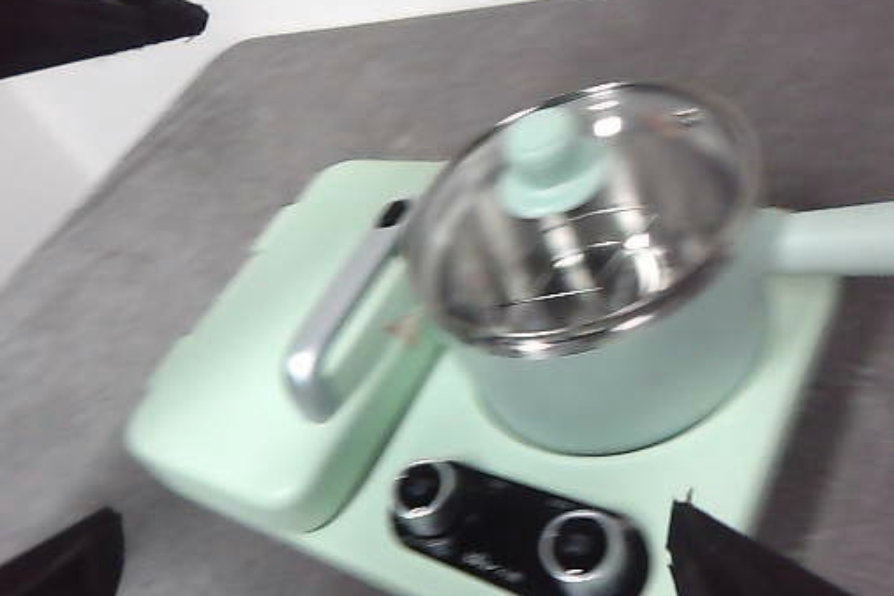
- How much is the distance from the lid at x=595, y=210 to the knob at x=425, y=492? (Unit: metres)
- That's roughly 0.153 metres.
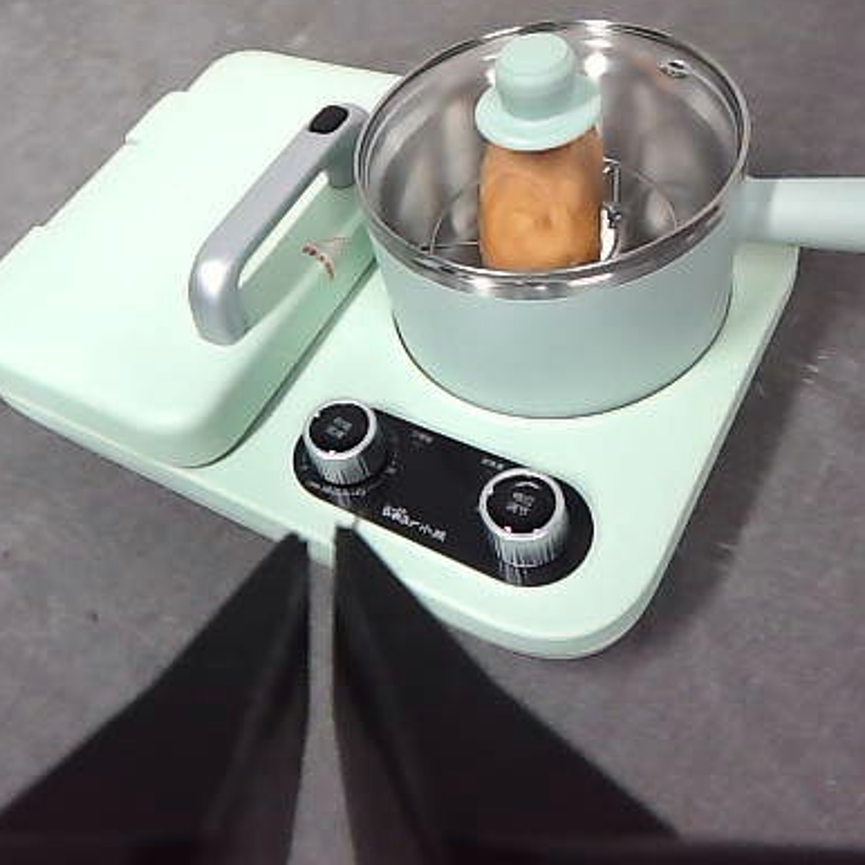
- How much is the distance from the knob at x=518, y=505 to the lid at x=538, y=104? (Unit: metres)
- That's roughly 0.154 metres.
